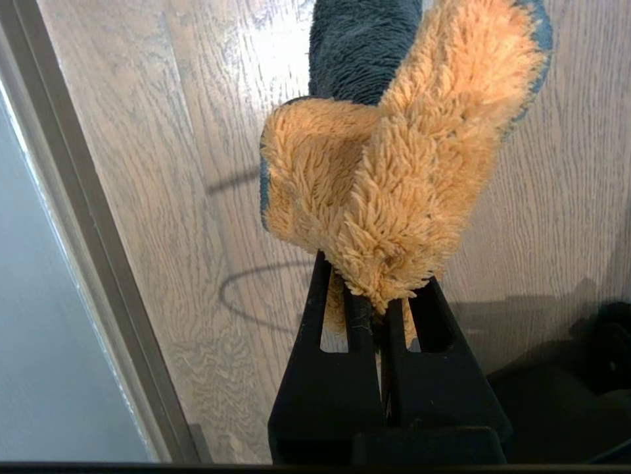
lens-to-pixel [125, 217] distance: 20.8 inches
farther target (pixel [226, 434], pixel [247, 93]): pixel [226, 434]
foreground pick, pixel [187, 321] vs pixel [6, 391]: pixel [6, 391]
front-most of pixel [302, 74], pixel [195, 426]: pixel [302, 74]
